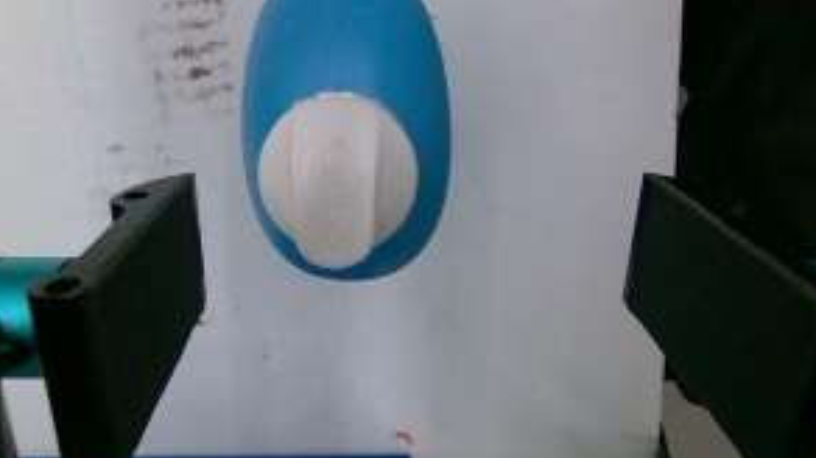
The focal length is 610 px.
the white cap broader than 6 centimetres
True or false?
false
